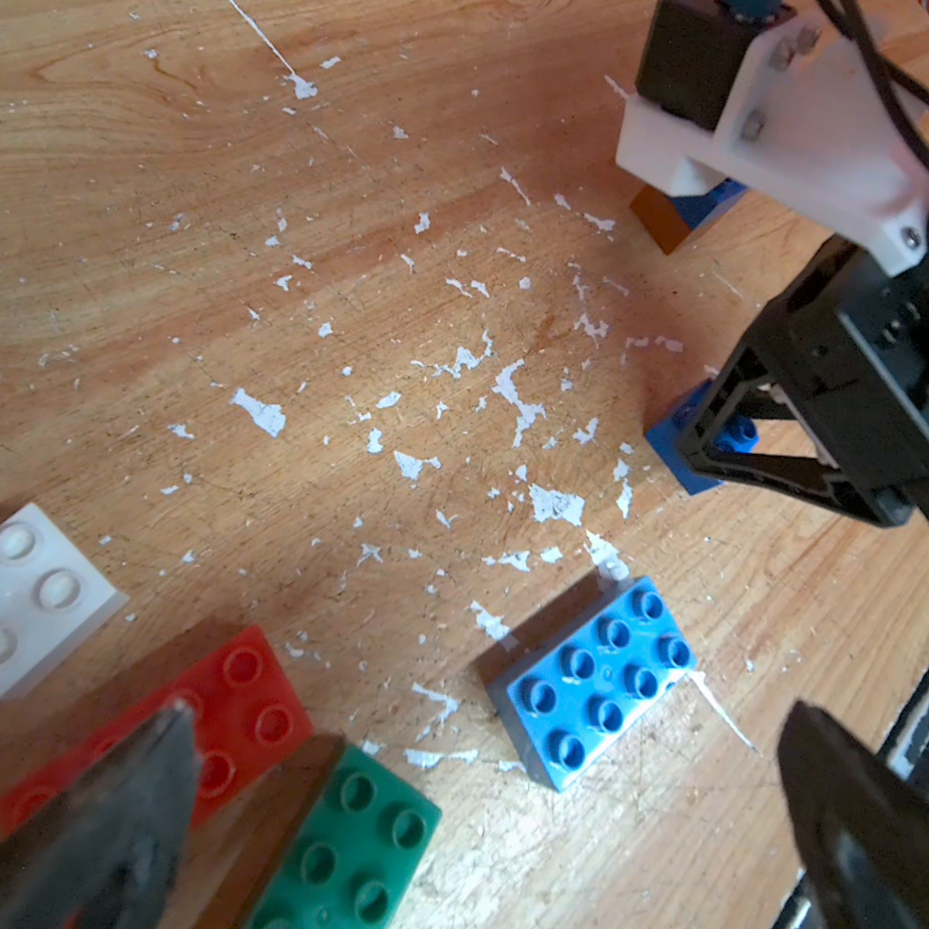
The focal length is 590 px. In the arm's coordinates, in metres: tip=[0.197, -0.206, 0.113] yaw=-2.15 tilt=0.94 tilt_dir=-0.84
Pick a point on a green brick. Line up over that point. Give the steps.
Green brick: at (349, 852)
Where the gripper would land: (373, 712)
Gap right in the image ≈ -0.007 m
Gap up in the image ≈ -0.029 m
Image right, in the arm's axes = (cos(yaw), sin(yaw)) = (cos(-2.15), sin(-2.15)) = (-0.547, -0.837)
Image up, in the arm's axes = (-sin(yaw), cos(yaw)) = (0.837, -0.547)
Move = gap right · image right + gap up · image up = -0.007 · (-0.547, -0.837) + (-0.029) · (0.837, -0.547) = (-0.020, 0.022) m
New position = tip + move = (0.197, -0.206) + (-0.020, 0.022) = (0.177, -0.184) m
Length of the move = √((-0.020)² + 0.022²) = 0.030 m
Lined up already (within 0.02 m)? 0.030 ≥ 0.02, so no
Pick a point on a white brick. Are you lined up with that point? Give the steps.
White brick: at (14, 598)
Where the gripper would land: (373, 712)
Gap right in the image ≈ -0.095 m
Gap up in the image ≈ 0.025 m
Image right, in the arm's axes = (cos(yaw), sin(yaw)) = (cos(-2.15), sin(-2.15)) = (-0.547, -0.837)
Image up, in the arm's axes = (-sin(yaw), cos(yaw)) = (0.837, -0.547)
Move = gap right · image right + gap up · image up = -0.095 · (-0.547, -0.837) + 0.025 · (0.837, -0.547) = (0.073, 0.066) m
New position = tip + move = (0.197, -0.206) + (0.073, 0.066) = (0.270, -0.140) m
Length of the move = √(0.073² + 0.066²) = 0.098 m
Lined up (within 0.02 m)? 0.098 ≥ 0.02, so no
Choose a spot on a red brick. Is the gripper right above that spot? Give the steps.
Red brick: at (246, 694)
Where the gripper would land: (373, 712)
Gap right in the image ≈ -0.038 m
Gap up in the image ≈ 0.005 m
Image right, in the arm's axes = (cos(yaw), sin(yaw)) = (cos(-2.15), sin(-2.15)) = (-0.547, -0.837)
Image up, in the arm's axes = (-sin(yaw), cos(yaw)) = (0.837, -0.547)
Move = gap right · image right + gap up · image up = -0.038 · (-0.547, -0.837) + 0.005 · (0.837, -0.547) = (0.025, 0.029) m
New position = tip + move = (0.197, -0.206) + (0.025, 0.029) = (0.222, -0.177) m
Length of the move = √(0.025² + 0.029²) = 0.038 m
Lined up (within 0.02 m)? 0.038 ≥ 0.02, so no
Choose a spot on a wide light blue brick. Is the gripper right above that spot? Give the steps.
Wide light blue brick: at (595, 681)
Where the gripper would land: (373, 712)
Gap right in the image ≈ 0.066 m
Gap up in the image ≈ 0.009 m
Image right, in the arm's axes = (cos(yaw), sin(yaw)) = (cos(-2.15), sin(-2.15)) = (-0.547, -0.837)
Image up, in the arm's axes = (-sin(yaw), cos(yaw)) = (0.837, -0.547)
Move = gap right · image right + gap up · image up = 0.066 · (-0.547, -0.837) + 0.009 · (0.837, -0.547) = (-0.029, -0.060) m
New position = tip + move = (0.197, -0.206) + (-0.029, -0.060) = (0.168, -0.266) m
Length of the move = √((-0.029)² + (-0.060)²) = 0.067 m
Lined up (within 0.02 m)? 0.067 ≥ 0.02, so no
